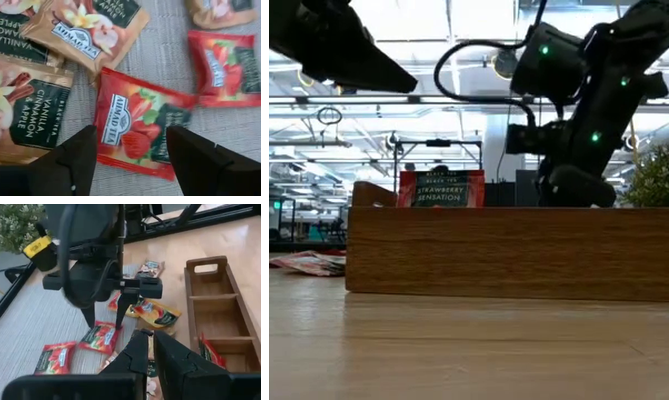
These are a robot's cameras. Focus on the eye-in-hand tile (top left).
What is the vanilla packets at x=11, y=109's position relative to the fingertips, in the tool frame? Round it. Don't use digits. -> Left: three inches, then up: zero inches, then forward: zero inches
